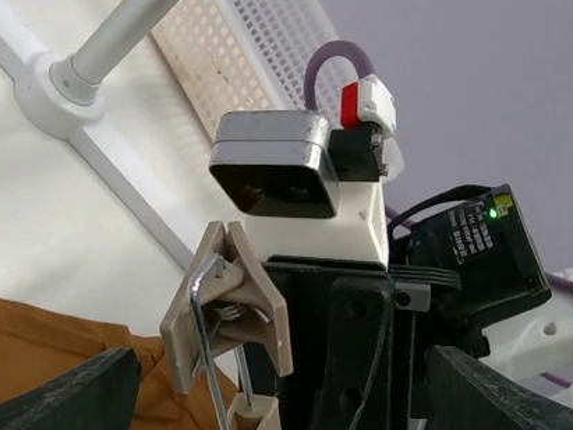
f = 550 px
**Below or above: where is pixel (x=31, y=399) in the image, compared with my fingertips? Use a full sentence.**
In the image, pixel (x=31, y=399) is below the fingertips.

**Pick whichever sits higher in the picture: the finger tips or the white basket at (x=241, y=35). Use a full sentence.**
In the picture, the white basket at (x=241, y=35) appears higher than the finger tips.

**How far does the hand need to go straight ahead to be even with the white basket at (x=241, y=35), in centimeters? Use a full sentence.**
The gripper's remaining advance to be level with the white basket is 38.7 cm.

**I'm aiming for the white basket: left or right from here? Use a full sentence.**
The white basket lies to the gripper's left.

